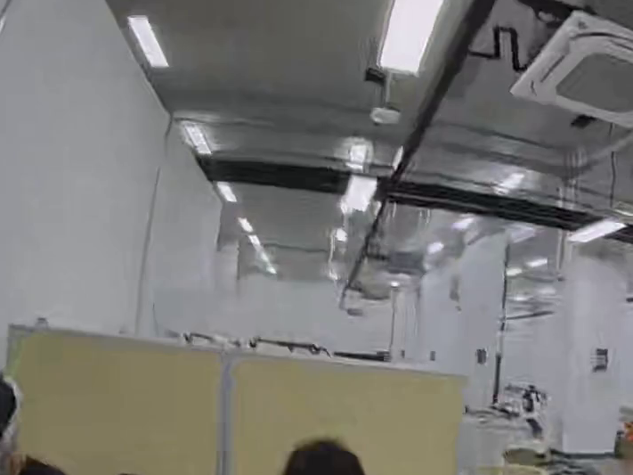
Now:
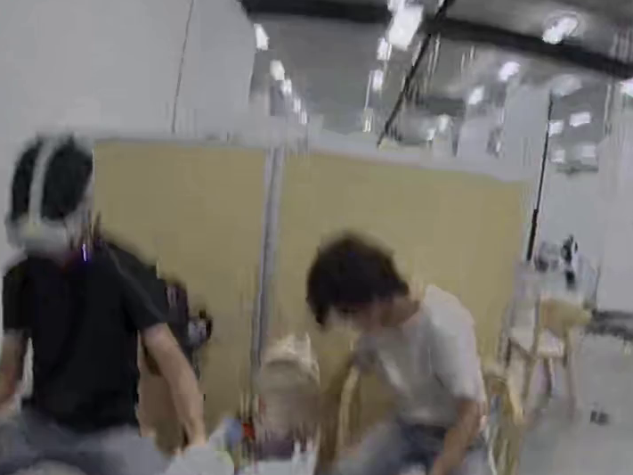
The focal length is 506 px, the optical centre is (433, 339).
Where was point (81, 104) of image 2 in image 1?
[51, 284]
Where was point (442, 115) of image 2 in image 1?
[401, 271]
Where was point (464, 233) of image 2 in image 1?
[406, 428]
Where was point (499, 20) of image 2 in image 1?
[450, 180]
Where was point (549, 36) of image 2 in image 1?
[499, 190]
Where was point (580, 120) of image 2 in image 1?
[536, 263]
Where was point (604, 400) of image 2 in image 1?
out of view
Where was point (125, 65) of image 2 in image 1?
[92, 247]
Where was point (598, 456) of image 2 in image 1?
out of view
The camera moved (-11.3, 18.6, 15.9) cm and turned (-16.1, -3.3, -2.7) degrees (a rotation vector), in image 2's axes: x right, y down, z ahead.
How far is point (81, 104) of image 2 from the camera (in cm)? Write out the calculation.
In image 1: (51, 284)
Lens distortion: too large to triangulate
Depth ~ 180.4 cm
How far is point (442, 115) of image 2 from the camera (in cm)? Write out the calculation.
In image 1: (401, 271)
Lens distortion: too large to triangulate
Depth ~ 707.0 cm
